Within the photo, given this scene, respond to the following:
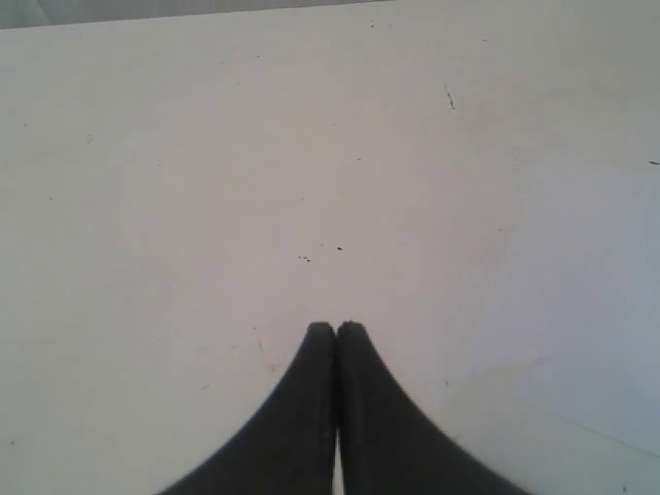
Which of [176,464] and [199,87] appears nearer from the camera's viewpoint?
[176,464]

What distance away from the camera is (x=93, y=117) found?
489mm

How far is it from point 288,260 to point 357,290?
0.05 metres

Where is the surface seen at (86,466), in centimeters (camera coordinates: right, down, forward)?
(-11.3, 11.3, 24.0)

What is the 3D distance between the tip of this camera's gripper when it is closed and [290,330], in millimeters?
173

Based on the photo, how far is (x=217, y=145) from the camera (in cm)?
43.6

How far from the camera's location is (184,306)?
12.13 inches

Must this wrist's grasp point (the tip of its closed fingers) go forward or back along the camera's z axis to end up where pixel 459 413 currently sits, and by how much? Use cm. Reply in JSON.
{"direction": "forward", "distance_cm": 12.8}

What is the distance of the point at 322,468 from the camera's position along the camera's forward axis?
0.210 ft

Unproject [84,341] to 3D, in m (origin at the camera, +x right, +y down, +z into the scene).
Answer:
(-0.140, 0.067, 0.294)

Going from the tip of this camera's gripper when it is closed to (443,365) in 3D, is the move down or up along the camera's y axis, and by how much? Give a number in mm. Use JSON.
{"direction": "down", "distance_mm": 42}

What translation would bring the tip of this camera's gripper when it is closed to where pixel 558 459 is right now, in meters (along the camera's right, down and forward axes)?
(0.101, 0.073, 0.109)

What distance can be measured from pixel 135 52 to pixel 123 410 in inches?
18.42

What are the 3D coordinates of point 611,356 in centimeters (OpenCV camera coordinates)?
(14.7, 6.8, 26.6)

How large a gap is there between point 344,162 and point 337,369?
0.32 meters

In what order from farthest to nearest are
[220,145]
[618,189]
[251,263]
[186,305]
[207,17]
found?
[207,17]
[220,145]
[618,189]
[251,263]
[186,305]

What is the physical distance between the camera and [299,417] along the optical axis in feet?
0.25

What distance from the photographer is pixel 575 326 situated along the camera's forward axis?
0.920 feet

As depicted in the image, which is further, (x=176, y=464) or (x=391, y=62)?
(x=391, y=62)

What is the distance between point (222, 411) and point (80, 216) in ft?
0.68

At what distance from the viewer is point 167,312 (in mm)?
306

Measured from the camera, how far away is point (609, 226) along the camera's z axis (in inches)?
13.11

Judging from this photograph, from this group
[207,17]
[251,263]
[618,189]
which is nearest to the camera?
[251,263]

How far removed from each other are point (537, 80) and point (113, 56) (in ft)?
1.52

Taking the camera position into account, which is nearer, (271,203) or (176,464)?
(176,464)

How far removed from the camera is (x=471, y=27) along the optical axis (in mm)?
593

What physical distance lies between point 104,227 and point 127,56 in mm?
306
